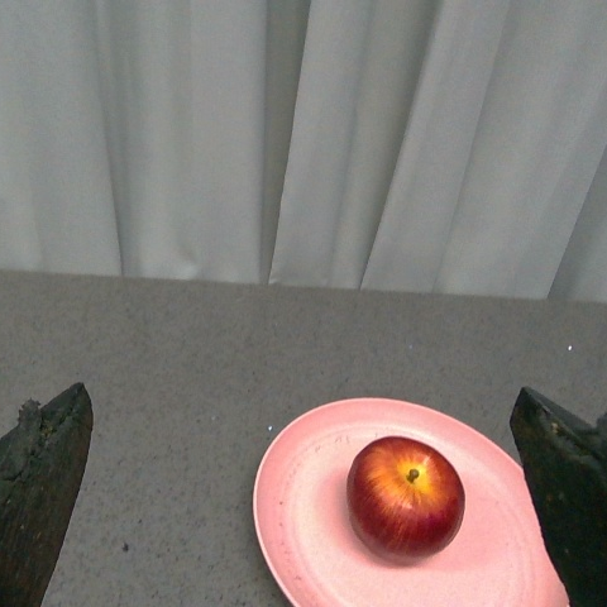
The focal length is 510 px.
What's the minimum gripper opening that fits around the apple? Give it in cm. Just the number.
7.9
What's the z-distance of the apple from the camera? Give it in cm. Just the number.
33.8
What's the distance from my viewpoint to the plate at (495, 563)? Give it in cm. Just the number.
36.6
